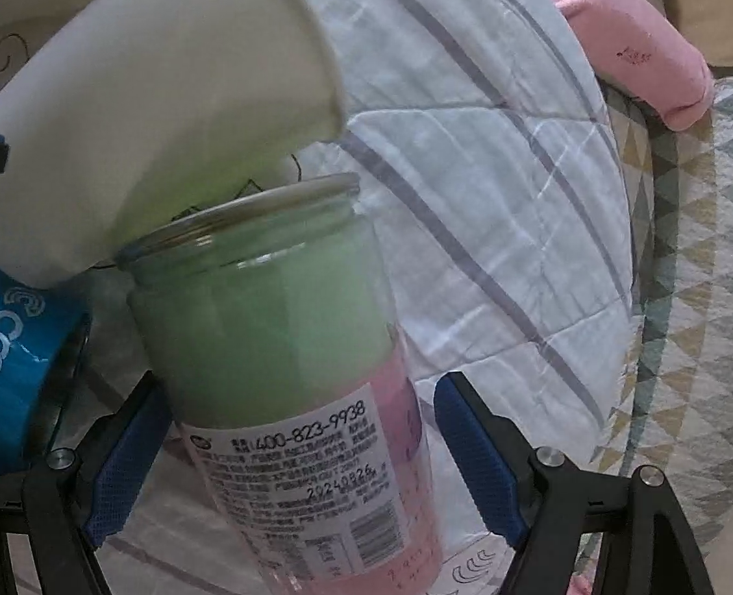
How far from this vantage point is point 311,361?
0.078 meters

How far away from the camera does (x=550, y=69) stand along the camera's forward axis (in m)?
0.167

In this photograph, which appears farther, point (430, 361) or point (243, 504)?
point (430, 361)

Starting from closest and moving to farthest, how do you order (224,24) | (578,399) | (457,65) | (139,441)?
(224,24) → (139,441) → (457,65) → (578,399)

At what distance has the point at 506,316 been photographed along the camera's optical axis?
0.565 ft

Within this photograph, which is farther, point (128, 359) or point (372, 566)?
point (128, 359)

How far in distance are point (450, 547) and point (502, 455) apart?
15.2 cm

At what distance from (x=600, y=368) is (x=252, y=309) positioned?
0.723 ft

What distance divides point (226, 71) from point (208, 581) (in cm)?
19.3

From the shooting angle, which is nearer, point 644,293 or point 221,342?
point 221,342

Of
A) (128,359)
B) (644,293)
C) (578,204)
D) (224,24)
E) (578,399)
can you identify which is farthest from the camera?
(644,293)

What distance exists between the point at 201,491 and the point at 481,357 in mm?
127

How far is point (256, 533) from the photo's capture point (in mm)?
85

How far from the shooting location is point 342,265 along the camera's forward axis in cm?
8.3

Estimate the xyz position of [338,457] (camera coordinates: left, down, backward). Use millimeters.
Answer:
(5, 34, -82)

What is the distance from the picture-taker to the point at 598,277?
0.647ft

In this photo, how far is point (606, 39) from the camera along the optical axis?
488 mm

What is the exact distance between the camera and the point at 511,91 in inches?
6.20

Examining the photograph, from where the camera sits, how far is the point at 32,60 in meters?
0.050

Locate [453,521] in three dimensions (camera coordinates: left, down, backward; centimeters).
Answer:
(-4.9, 11.7, -18.4)

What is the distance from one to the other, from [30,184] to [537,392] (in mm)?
216

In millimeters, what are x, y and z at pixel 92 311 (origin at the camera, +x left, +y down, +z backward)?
(88, 6, -108)

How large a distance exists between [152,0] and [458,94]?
12.6cm
